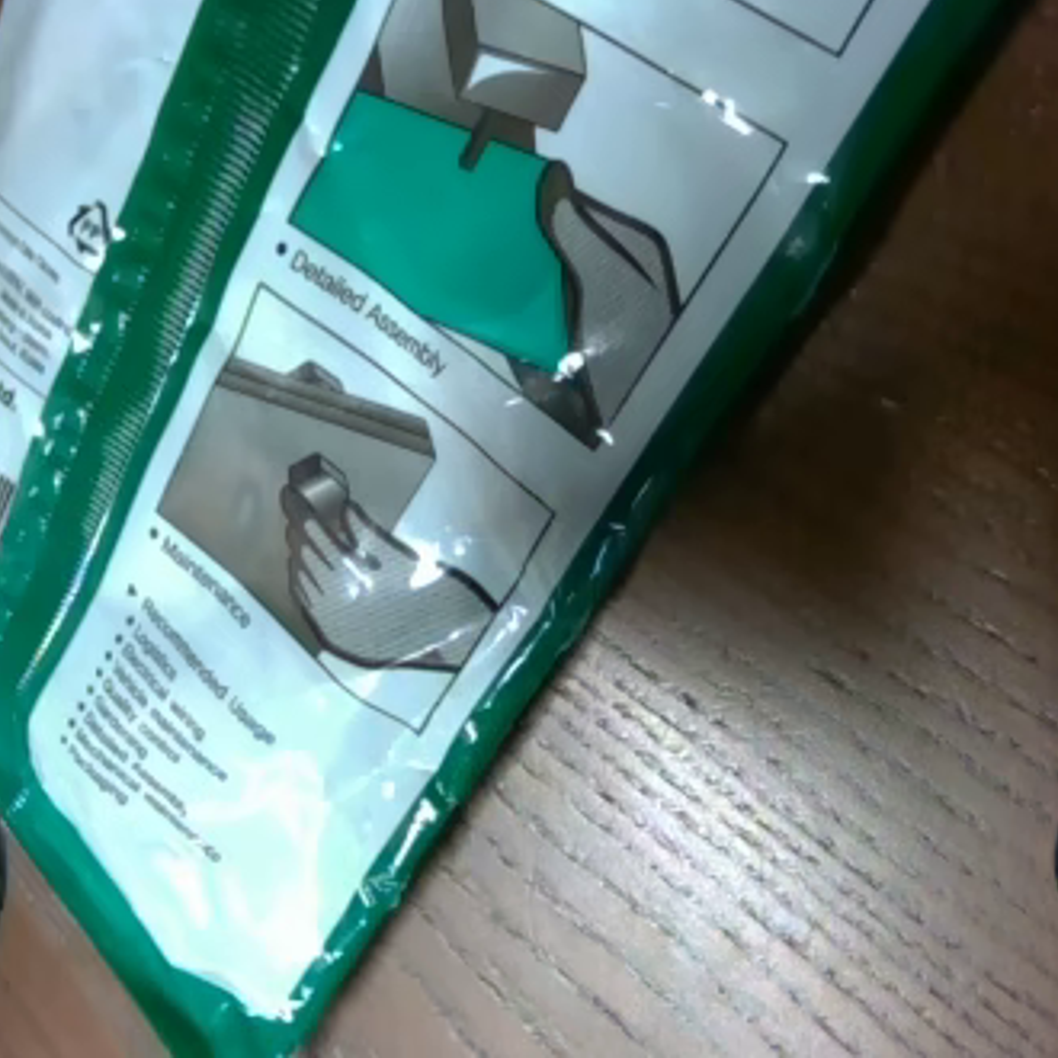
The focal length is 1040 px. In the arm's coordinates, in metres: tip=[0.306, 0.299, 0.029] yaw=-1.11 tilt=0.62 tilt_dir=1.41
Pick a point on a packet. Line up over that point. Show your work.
Packet: pixel (418, 174)
Spot straight below the gripper: (675, 736)
Error right in the picture ≈ -0.028 m
Error up in the picture ≈ 0.069 m
Picture right, in the arm's axes = (cos(yaw), sin(yaw)) = (cos(-1.11), sin(-1.11)) = (0.445, -0.896)
Picture up, in the arm's axes = (-sin(yaw), cos(yaw)) = (0.896, 0.445)
Move = error right · picture right + error up · picture up = -0.028 · (0.445, -0.896) + 0.069 · (0.896, 0.445) = (0.049, 0.056) m
Target = tip + move = (0.306, 0.299) + (0.049, 0.056) = (0.355, 0.355) m
Distance to move = √(0.049² + 0.056²) = 0.074 m
Lined up before the move (within 0.02 m)? 0.074 ≥ 0.02, so no
